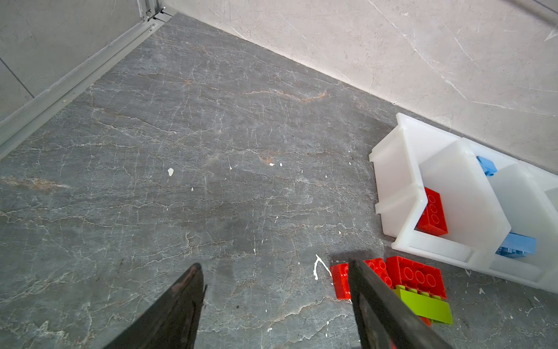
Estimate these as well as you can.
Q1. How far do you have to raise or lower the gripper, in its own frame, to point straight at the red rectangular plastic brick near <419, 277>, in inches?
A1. 5.3 down

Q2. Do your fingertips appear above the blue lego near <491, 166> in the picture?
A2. no

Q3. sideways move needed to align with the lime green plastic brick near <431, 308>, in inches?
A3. 6.6 right

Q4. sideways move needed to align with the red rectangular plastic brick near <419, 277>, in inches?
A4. 6.9 right

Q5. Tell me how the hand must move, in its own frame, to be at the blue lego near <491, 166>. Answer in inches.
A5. 14.0 right, then 2.4 down, then 8.8 forward

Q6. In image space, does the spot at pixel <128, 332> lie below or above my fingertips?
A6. below

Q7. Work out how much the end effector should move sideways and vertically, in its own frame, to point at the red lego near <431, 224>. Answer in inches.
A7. 8.8 right, then 4.4 down

